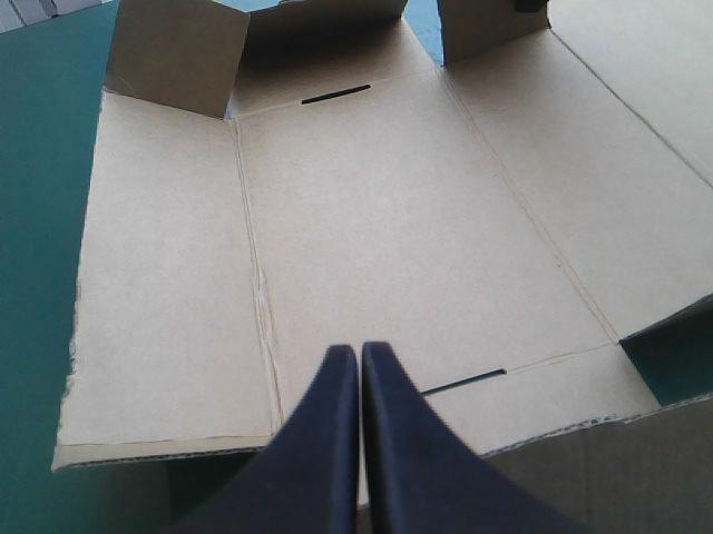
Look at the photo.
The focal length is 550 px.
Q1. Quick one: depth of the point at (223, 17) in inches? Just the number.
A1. 16.4

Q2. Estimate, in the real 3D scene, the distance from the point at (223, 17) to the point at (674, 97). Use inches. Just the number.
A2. 13.4

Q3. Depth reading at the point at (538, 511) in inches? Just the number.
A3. 2.4

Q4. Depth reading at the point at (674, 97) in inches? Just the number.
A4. 16.1

